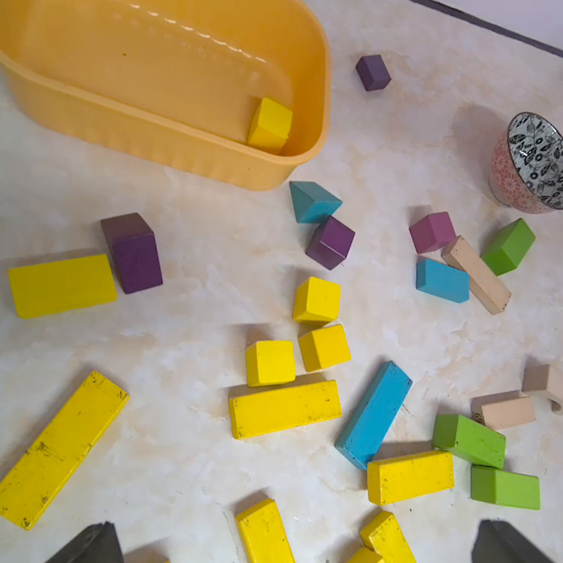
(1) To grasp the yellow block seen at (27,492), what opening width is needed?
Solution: 29 mm
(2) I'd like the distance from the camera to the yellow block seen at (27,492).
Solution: 232 mm
